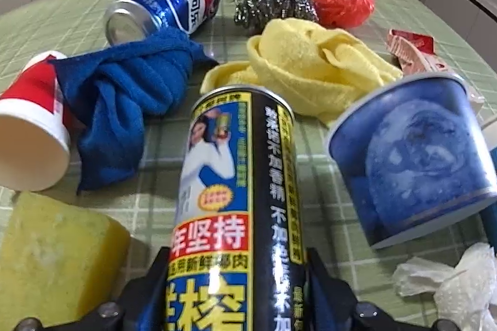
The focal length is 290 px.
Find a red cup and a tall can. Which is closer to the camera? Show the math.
Red cup: at (17, 143), depth ≈ 11.9 cm
Tall can: at (237, 294), depth ≈ 7.7 cm
Compare the depths: 7.7 < 11.9
Closer: tall can
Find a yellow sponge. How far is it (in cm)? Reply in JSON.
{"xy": [61, 256], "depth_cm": 10.5}
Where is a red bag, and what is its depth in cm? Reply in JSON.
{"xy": [344, 3], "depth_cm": 22.6}
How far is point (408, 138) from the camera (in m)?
0.088
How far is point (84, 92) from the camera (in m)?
0.139
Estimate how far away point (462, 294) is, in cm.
8.2
